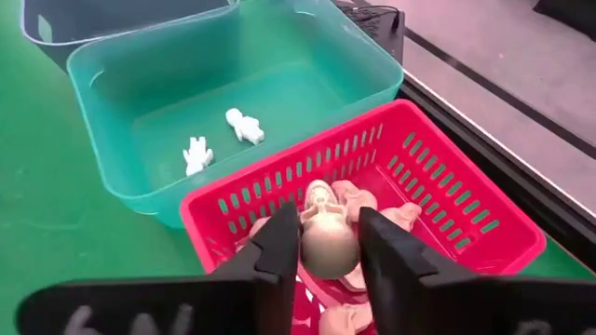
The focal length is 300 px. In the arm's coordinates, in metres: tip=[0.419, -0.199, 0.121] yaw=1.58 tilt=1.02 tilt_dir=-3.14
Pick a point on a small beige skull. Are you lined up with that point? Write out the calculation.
Small beige skull: at (328, 244)
Going straight down, the gripper lands at: (330, 219)
Error right in the picture ≈ -0.002 m
Error up in the picture ≈ -0.015 m
Picture right, in the arm's axes = (cos(yaw), sin(yaw)) = (cos(1.58), sin(1.58)) = (-0.009, 1.000)
Picture up, in the arm's axes = (-sin(yaw), cos(yaw)) = (-1.000, -0.009)
Move = error right · picture right + error up · picture up = -0.002 · (-0.009, 1.000) + (-0.015) · (-1.000, -0.009) = (0.015, -0.002) m
New position = tip + move = (0.419, -0.199) + (0.015, -0.002) = (0.434, -0.201) m
Distance to move = √(0.015² + (-0.002)²) = 0.015 m
Lined up (within 0.02 m)? 0.015 < 0.02, so yes
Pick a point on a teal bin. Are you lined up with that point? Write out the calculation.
Teal bin: at (113, 102)
Going straight down, the gripper lands at: (330, 219)
Error right in the picture ≈ -0.148 m
Error up in the picture ≈ 0.120 m
Picture right, in the arm's axes = (cos(yaw), sin(yaw)) = (cos(1.58), sin(1.58)) = (-0.009, 1.000)
Picture up, in the arm's axes = (-sin(yaw), cos(yaw)) = (-1.000, -0.009)
Move = error right · picture right + error up · picture up = -0.148 · (-0.009, 1.000) + 0.120 · (-1.000, -0.009) = (-0.119, -0.149) m
New position = tip + move = (0.419, -0.199) + (-0.119, -0.149) = (0.300, -0.348) m
Distance to move = √((-0.119)² + (-0.149)²) = 0.191 m
Lined up (within 0.02 m)? 0.191 ≥ 0.02, so no
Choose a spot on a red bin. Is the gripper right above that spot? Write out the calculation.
Red bin: at (484, 228)
Going straight down, the gripper lands at: (330, 219)
Error right in the picture ≈ 0.095 m
Error up in the picture ≈ 0.025 m (measured parallel to the ground, though from here the point appears below the landing spot)
Picture right, in the arm's axes = (cos(yaw), sin(yaw)) = (cos(1.58), sin(1.58)) = (-0.009, 1.000)
Picture up, in the arm's axes = (-sin(yaw), cos(yaw)) = (-1.000, -0.009)
Move = error right · picture right + error up · picture up = 0.095 · (-0.009, 1.000) + 0.025 · (-1.000, -0.009) = (-0.026, 0.095) m
New position = tip + move = (0.419, -0.199) + (-0.026, 0.095) = (0.393, -0.104) m
Distance to move = √((-0.026)² + 0.095²) = 0.098 m
Lined up (within 0.02 m)? 0.098 ≥ 0.02, so no
